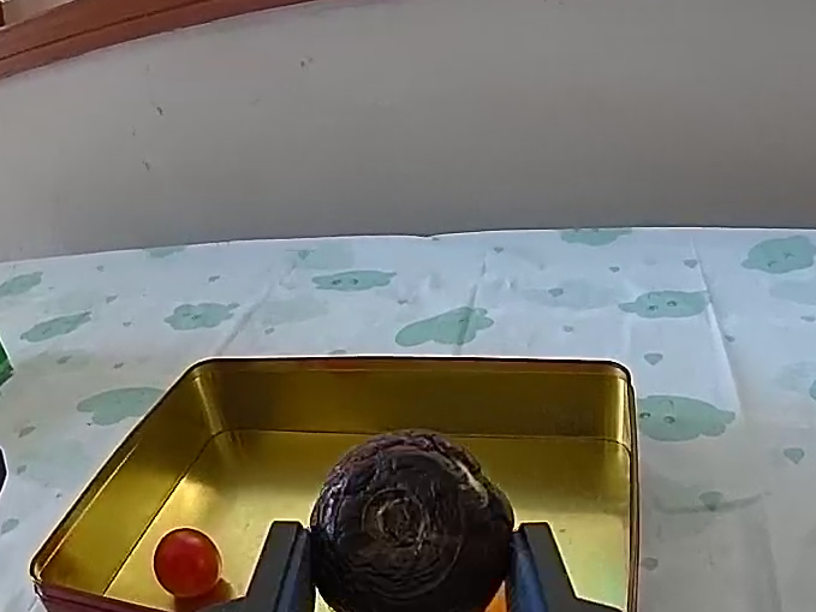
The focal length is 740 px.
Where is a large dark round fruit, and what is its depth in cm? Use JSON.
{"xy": [410, 524], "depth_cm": 11.1}
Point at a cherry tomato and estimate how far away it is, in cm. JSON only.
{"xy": [183, 557], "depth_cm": 30.6}
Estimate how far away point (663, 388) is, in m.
0.409
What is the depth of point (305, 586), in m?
0.105
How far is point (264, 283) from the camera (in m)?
0.615
